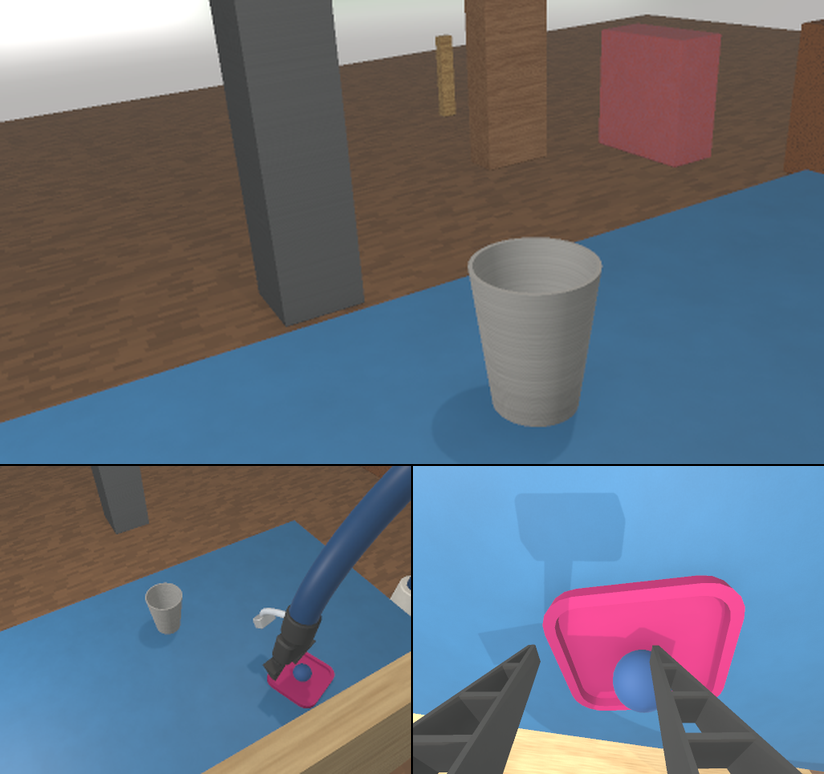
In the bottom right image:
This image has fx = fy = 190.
Measure the tray at [642, 626] to the ball at [636, 682], straight line. Answer in metres. Format: JSON
Answer: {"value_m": 0.038}
The ball at [636, 682] is how far from the camera? Answer in metres. Format: JSON
Answer: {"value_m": 0.112}
What's the distance from my viewpoint to the surface at [645, 582]? Answer in metres. Format: JSON
Answer: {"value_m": 0.112}
Checking: how far is the surface at [504, 631] from my camera right now? Answer in metres. Format: JSON
Answer: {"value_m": 0.141}
What distance is the tray at [642, 626] from the camera at? Answer in metres. Format: JSON
Answer: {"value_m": 0.130}
